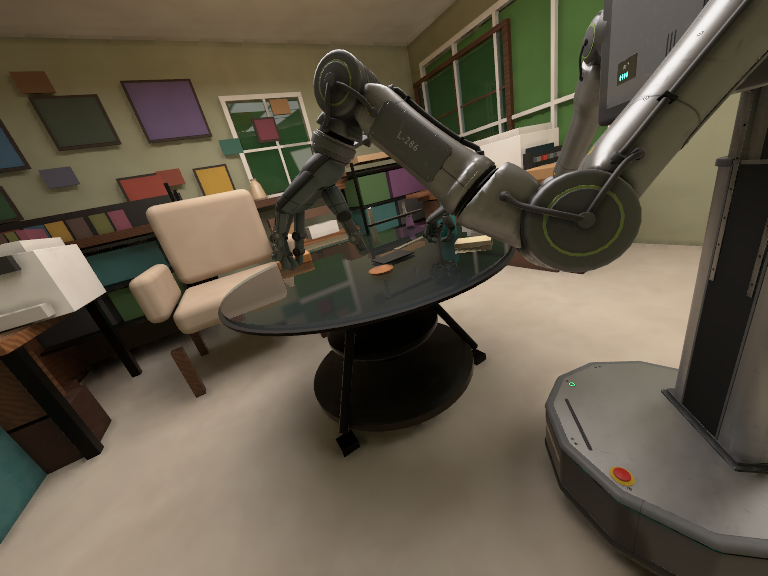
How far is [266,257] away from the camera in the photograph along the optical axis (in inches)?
99.27

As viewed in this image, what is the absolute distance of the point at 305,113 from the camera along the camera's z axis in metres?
3.496

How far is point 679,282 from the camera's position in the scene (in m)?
1.855

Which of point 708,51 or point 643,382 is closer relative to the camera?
point 708,51

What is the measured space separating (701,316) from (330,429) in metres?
1.393

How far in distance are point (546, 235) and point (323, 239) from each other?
132.50 inches

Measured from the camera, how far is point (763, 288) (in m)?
0.534

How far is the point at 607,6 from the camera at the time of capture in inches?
22.83

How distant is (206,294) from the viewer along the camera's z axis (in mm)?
1923

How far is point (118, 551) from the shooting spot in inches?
40.18

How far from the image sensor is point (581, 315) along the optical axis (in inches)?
68.93

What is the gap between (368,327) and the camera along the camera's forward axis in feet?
4.611

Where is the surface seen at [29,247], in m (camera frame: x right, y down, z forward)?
(-1.907, -0.218, 1.465)

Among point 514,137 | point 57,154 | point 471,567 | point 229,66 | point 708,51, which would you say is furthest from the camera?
point 229,66

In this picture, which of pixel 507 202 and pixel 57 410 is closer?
pixel 507 202

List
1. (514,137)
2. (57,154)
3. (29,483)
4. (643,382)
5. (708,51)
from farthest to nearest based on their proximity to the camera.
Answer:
(57,154) > (514,137) > (29,483) > (643,382) > (708,51)

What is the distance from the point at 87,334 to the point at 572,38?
197.97 inches

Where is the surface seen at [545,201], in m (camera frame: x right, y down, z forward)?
(0.166, -0.089, 0.279)

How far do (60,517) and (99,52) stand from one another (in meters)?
3.722

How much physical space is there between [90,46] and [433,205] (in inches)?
144.51

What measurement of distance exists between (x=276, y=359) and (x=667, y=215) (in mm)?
3516

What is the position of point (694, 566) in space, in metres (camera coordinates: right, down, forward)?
(0.663, 0.595, 0.581)

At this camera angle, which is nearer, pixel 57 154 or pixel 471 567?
pixel 471 567
